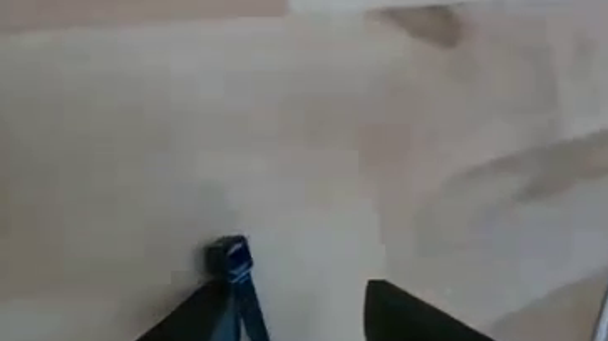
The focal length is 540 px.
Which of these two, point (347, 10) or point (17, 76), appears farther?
point (347, 10)

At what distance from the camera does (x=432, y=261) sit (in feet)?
0.419

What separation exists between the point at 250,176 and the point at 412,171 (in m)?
0.042

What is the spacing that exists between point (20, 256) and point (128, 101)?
0.101 ft

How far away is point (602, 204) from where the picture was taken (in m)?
0.167

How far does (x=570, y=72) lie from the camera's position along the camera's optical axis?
0.161 metres

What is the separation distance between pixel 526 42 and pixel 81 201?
121 millimetres

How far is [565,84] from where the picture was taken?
0.160 meters

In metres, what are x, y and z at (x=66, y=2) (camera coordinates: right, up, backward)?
(-0.038, 0.027, -0.086)

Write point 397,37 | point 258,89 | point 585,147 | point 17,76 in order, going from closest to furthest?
1. point 17,76
2. point 258,89
3. point 397,37
4. point 585,147

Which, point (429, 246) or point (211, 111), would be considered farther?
point (429, 246)

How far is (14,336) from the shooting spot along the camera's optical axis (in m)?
0.078

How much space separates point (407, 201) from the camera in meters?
0.124

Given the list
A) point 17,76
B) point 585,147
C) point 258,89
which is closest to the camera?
point 17,76

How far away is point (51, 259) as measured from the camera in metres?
0.082

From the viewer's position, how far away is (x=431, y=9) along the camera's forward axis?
0.132 m

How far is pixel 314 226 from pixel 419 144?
3.4 centimetres

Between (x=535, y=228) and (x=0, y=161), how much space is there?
0.129m

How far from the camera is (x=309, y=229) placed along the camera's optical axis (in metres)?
0.109

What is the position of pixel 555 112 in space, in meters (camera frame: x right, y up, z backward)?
(0.068, 0.015, -0.156)

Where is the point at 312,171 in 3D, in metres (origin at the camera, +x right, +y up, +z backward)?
(0.001, 0.000, -0.111)

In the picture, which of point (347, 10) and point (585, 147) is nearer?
point (347, 10)

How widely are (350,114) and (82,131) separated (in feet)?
0.182
